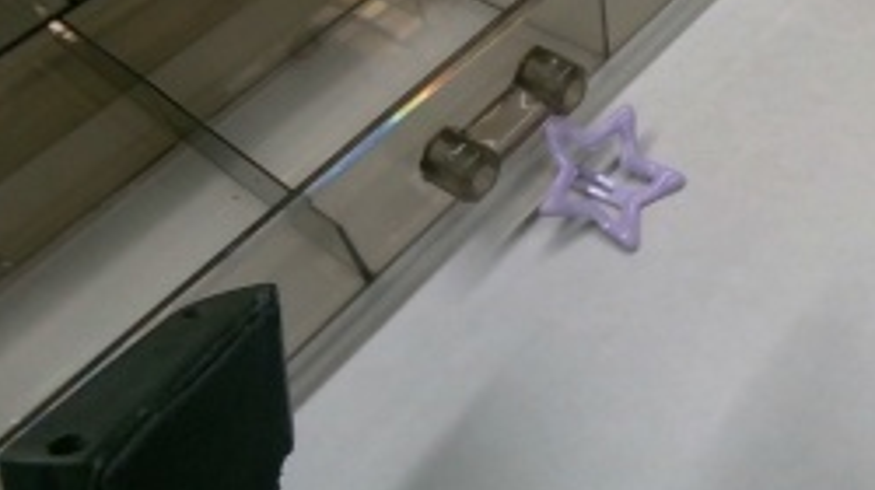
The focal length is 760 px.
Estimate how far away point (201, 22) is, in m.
0.165
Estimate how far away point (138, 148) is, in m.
0.168
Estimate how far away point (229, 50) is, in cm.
17.3
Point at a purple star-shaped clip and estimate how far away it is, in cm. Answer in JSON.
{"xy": [593, 194], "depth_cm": 15.0}
